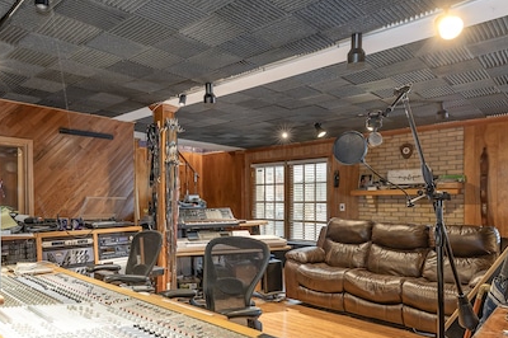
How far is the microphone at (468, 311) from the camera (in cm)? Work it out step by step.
Edges: (457, 297), (473, 330)
Real span across the line of sight ≈ 16.6 cm
Span in pixels = √((473 - 457)² + (330 - 297)²) = 37 px
Focal length ≈ 370 px
Depth = focal length × real span / span in pixels = 370 × 16.6 / 37 = 166.0 cm
